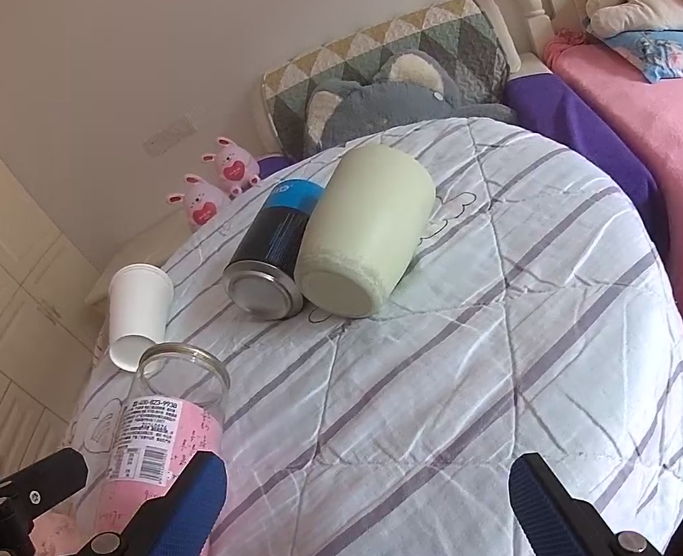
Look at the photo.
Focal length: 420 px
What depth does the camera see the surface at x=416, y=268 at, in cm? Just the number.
28.0
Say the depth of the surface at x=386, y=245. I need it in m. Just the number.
0.251
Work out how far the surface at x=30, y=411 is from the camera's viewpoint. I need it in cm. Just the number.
145.8
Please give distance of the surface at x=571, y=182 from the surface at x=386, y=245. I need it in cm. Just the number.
15.8
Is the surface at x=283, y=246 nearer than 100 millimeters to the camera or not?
no
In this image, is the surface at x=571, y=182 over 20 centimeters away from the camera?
yes
